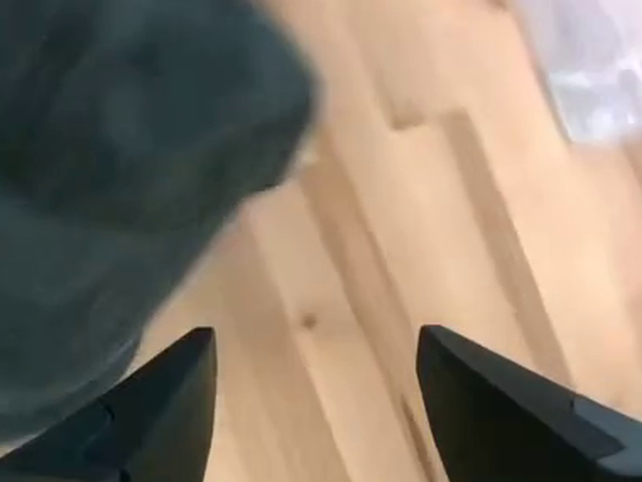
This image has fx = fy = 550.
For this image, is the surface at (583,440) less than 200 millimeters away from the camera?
yes
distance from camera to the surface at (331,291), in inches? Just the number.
11.3
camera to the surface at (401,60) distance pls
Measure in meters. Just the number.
0.304
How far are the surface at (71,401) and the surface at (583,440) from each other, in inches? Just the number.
9.5
